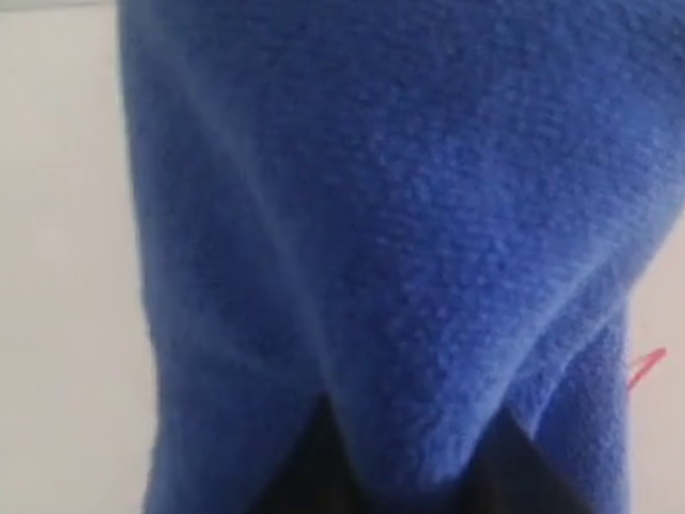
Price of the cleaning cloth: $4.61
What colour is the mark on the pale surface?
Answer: The mark is red.
Compute the depth of the spot at [29, 366] in camera coordinates. (in centimetres)
Answer: 20.6 cm
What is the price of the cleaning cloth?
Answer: The cleaning cloth costs $4.61.
Determine the distance from the spot at [389, 339] to the blue cloth at [411, 227]. (in centimetres)
Answer: 1.2 cm
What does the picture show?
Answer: A close-up of a fuzzy cloth hanging in folds in front of a pale surface with a small pen-like mark on it.
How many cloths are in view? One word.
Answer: One
What's the depth of the blue cloth at [411, 227] in this frame (centimetres)?
Answer: 9.4 cm
How far does the camera sit from the spot at [374, 126] (centimetres)?
Answer: 9.4 cm
